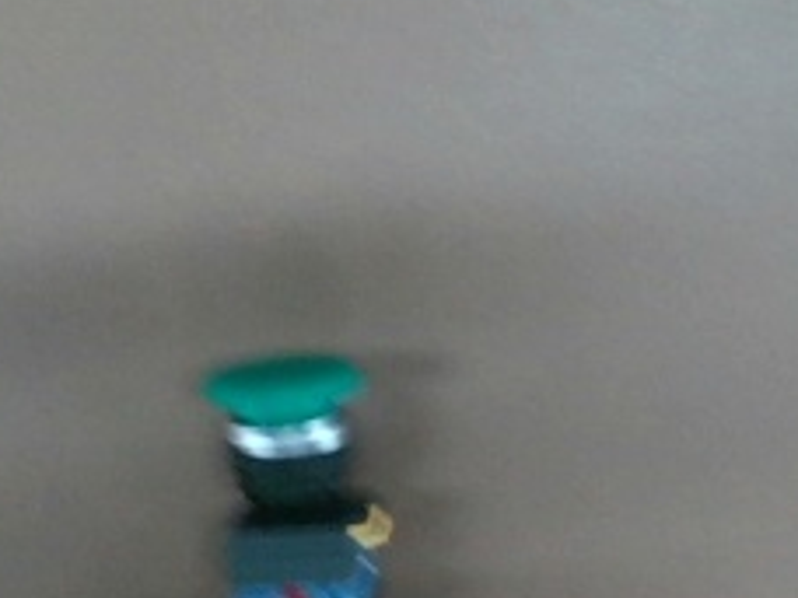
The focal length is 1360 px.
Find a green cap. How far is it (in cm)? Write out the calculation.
Position in the image: (285, 386)
Endpoints: (204, 389), (362, 389)
Apparent size = 362 - 204 = 158 px
Physical size ≈ 3.9 cm
Depth = focal length × physical size / apparent size = 1360 × 3.9 / 158 = 33.6 cm
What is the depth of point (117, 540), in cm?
35.7
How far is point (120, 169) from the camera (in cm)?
33.7
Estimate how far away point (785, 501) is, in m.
0.350
